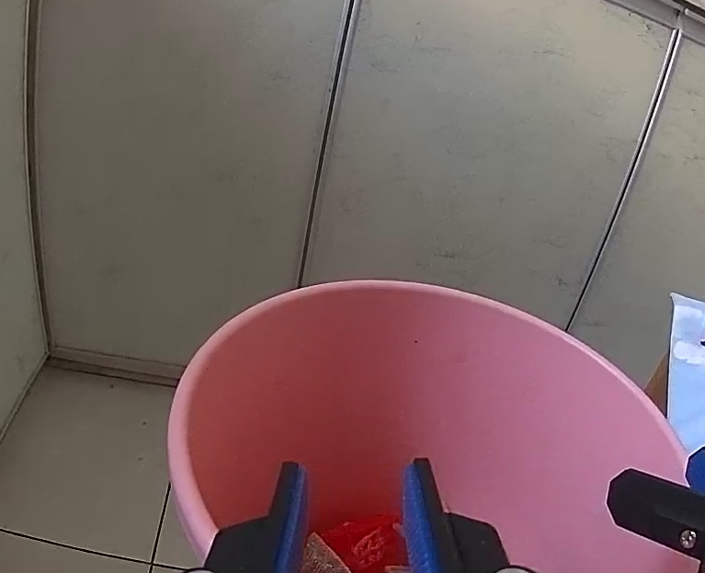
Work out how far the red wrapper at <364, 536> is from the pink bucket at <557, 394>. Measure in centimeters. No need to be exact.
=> 16 cm.
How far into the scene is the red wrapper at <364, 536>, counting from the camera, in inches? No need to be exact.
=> 14 in.
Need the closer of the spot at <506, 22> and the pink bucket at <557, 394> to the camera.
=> The pink bucket at <557, 394>.
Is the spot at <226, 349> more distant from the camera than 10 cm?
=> Yep.
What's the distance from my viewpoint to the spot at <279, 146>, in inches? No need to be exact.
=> 26 in.
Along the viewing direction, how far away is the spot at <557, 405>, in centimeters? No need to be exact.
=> 30 cm.
